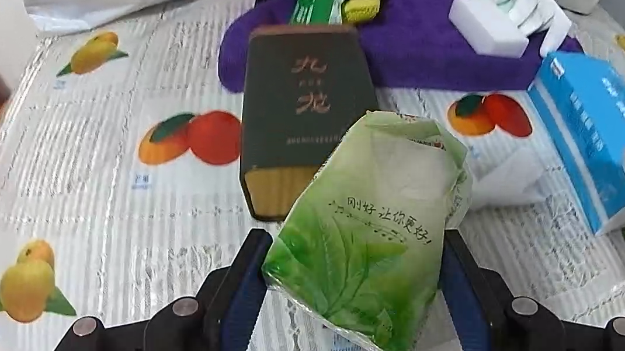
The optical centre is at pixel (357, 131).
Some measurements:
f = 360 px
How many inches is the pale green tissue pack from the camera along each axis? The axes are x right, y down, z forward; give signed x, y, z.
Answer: (0.0, 1.3, 4.2)
